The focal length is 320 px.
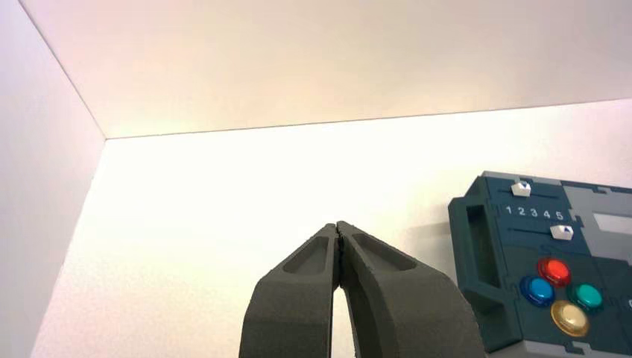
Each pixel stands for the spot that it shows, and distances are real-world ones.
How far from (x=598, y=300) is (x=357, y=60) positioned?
407mm

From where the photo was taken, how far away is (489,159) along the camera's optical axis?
0.532 meters

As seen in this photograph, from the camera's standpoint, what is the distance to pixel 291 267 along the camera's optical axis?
0.300 feet

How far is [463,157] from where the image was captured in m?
0.535

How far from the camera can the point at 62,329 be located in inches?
14.56

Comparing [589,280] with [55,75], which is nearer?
[589,280]

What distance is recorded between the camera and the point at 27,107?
14.91 inches

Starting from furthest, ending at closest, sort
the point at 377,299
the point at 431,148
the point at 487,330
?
1. the point at 431,148
2. the point at 487,330
3. the point at 377,299

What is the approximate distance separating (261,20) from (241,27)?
0.027m

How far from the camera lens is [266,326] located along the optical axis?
0.227 feet

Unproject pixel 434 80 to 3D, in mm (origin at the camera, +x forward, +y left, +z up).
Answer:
(531, -198, 164)

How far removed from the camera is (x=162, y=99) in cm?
49.8

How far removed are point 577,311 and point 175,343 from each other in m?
0.420

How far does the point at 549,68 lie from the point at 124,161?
71.8 centimetres

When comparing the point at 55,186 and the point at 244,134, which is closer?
the point at 55,186

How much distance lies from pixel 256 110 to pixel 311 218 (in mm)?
207

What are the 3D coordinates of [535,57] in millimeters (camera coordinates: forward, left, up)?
(518, -357, 199)

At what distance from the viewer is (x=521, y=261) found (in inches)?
13.67

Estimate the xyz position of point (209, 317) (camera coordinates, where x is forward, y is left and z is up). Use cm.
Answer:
(38.2, 12.5, -16.3)

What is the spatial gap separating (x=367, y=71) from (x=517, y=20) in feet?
0.738

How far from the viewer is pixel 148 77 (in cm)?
46.7

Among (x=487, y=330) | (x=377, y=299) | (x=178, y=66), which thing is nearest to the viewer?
(x=377, y=299)

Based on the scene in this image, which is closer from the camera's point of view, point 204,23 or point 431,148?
point 204,23
